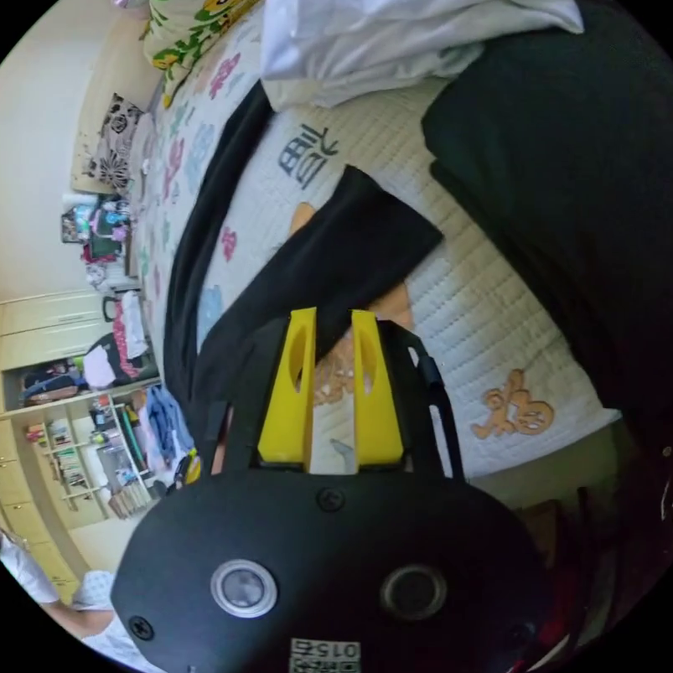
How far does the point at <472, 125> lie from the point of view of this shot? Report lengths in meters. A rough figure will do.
0.05 meters.

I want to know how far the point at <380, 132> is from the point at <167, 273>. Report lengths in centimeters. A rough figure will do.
55 centimeters.

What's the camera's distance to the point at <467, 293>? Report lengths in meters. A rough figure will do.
0.11 meters.

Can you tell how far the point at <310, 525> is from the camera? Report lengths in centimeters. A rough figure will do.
4 centimeters.

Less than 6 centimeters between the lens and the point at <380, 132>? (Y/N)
N.

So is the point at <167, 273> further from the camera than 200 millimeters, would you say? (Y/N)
Y.

